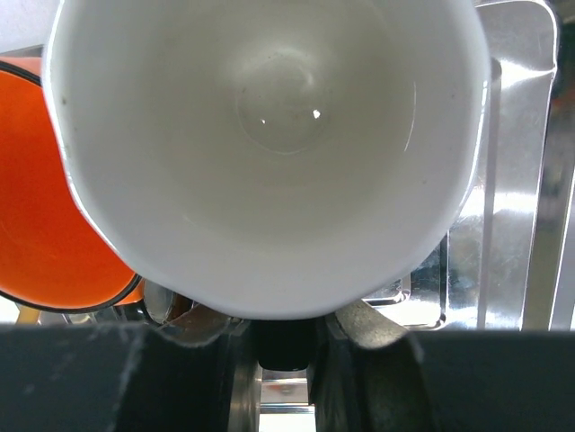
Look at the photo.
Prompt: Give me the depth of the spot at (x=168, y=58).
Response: About 10 cm

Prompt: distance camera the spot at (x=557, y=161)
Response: About 17 cm

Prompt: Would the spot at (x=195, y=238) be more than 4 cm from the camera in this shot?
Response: Yes

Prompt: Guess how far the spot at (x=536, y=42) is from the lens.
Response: About 15 cm

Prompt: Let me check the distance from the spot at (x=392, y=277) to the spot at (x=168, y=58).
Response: About 9 cm

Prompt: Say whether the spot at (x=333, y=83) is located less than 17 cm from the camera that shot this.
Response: Yes

